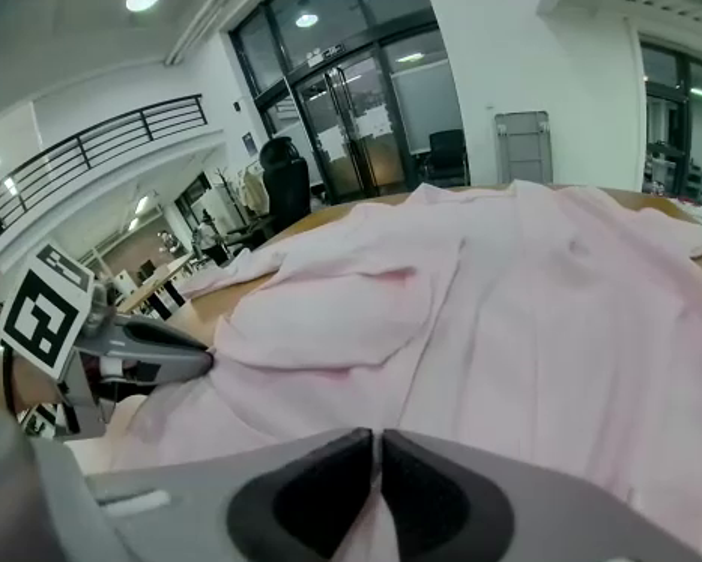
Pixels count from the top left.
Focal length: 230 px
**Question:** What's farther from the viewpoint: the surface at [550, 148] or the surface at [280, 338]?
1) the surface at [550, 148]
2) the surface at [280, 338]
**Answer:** 1

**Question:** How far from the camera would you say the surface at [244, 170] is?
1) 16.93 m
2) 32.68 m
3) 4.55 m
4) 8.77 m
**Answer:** 3

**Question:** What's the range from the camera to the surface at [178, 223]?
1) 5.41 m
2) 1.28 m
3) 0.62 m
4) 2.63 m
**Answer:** 1

